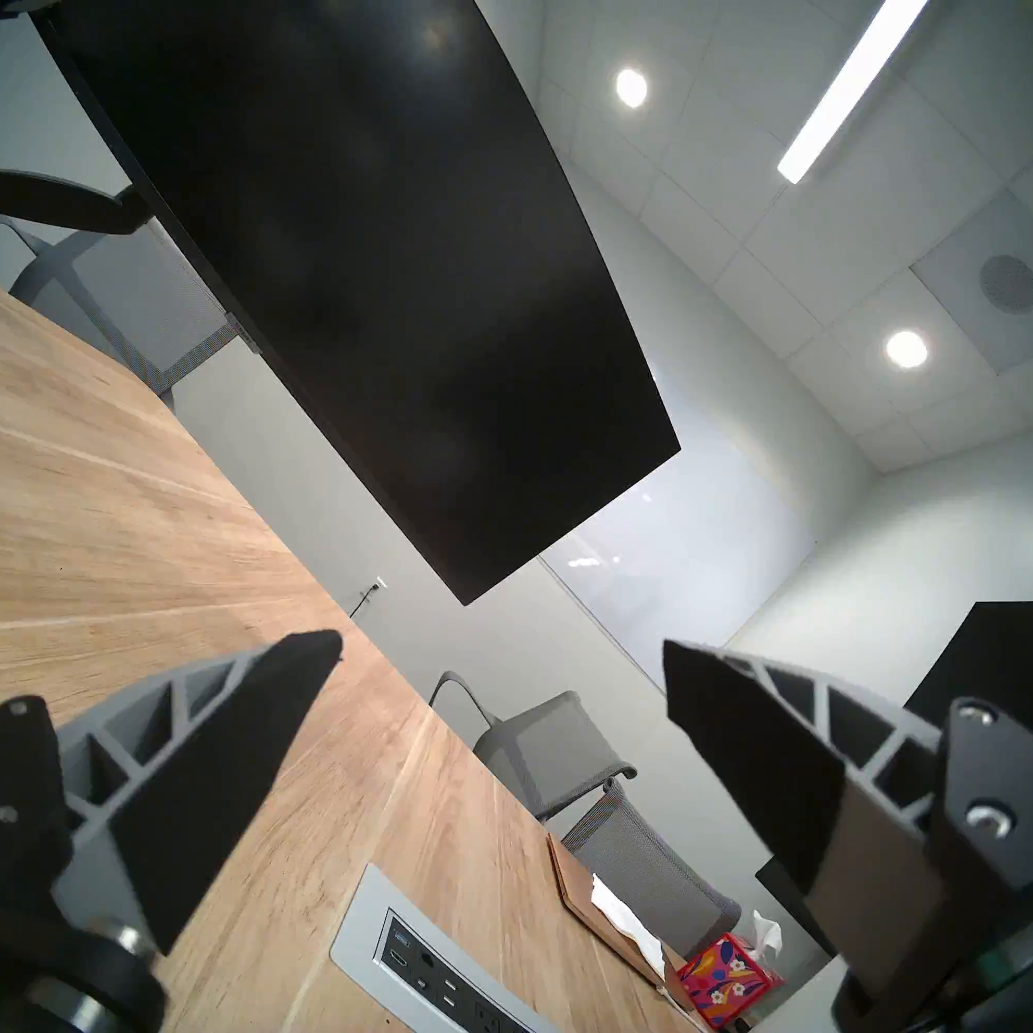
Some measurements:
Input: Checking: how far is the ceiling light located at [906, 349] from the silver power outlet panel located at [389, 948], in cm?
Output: Looks like 279.1 centimetres.
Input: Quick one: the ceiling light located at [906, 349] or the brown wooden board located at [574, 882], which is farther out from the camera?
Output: The ceiling light, by depth.
